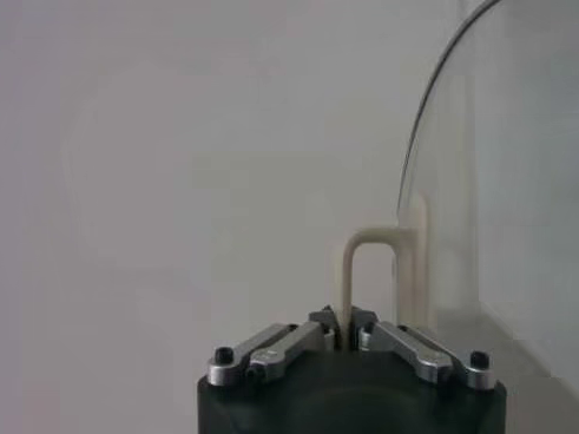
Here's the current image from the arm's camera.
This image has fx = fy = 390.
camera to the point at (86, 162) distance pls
61.1 cm.
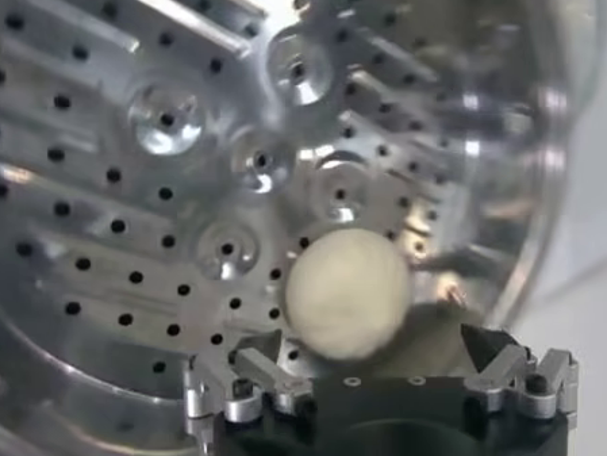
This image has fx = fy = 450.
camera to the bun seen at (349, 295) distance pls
24.3 cm.
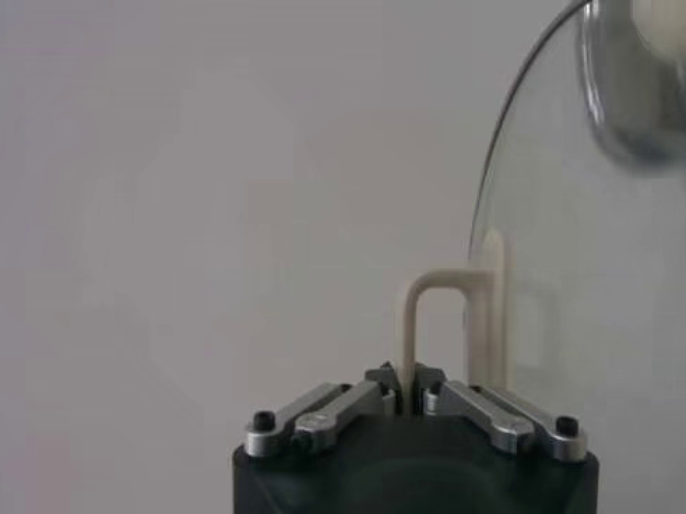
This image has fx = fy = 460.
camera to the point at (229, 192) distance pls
58.5 cm.
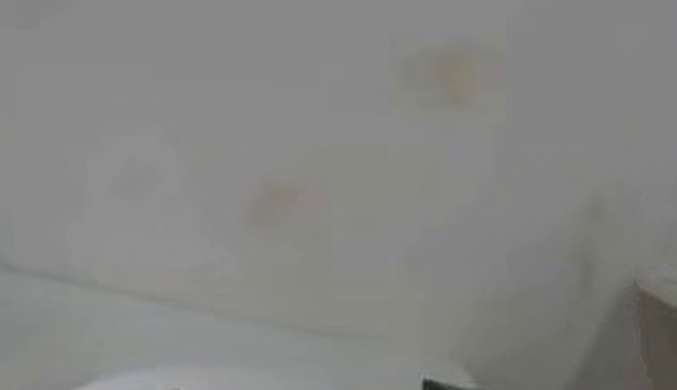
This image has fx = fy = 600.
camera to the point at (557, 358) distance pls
75.3 cm.
